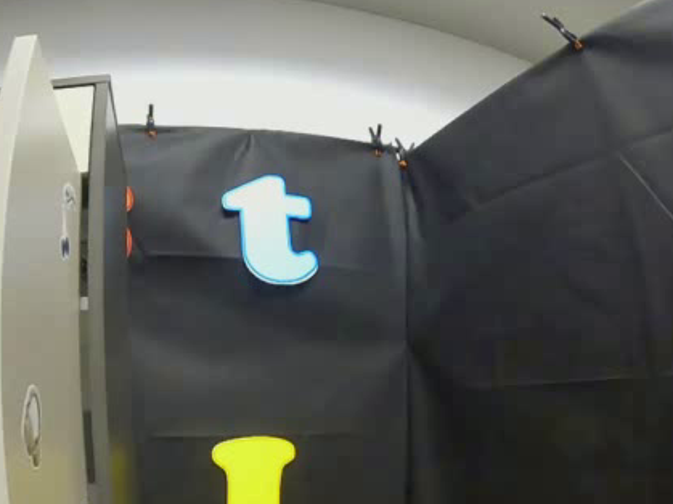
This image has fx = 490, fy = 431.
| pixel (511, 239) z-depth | 0.784 metres |
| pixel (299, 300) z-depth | 0.850 metres |
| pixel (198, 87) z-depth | 0.984 metres |
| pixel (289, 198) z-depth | 0.915 metres |
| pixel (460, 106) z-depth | 1.243 metres |
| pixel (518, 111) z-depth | 0.783 metres |
